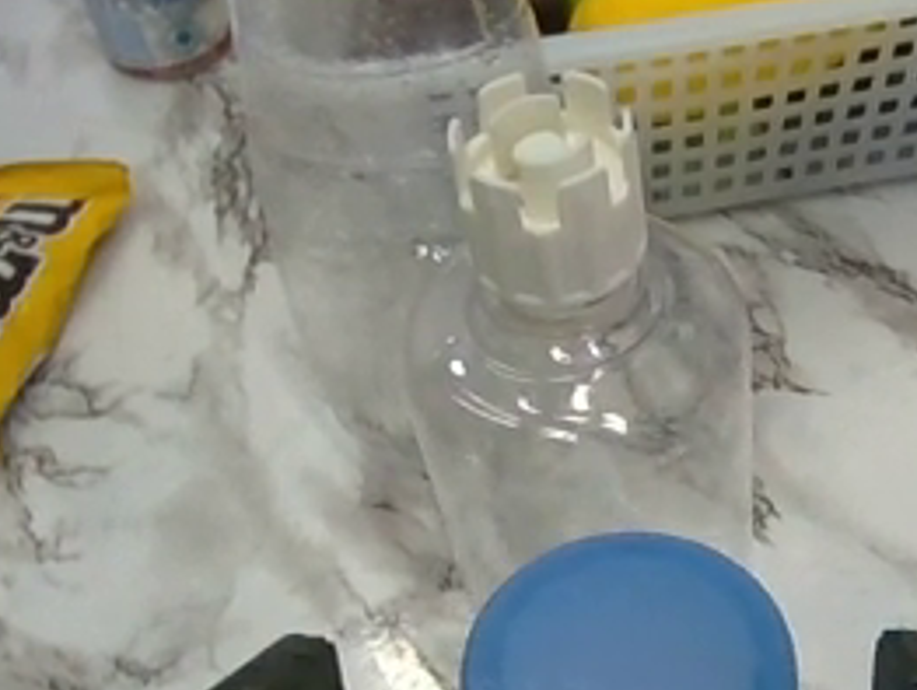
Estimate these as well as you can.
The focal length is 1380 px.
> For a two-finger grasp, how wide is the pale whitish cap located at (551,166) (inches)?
1.2 in
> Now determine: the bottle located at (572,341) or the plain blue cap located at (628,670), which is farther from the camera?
the bottle
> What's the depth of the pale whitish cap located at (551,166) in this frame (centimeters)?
22.4 cm
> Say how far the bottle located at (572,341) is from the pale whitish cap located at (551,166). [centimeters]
3.4 cm
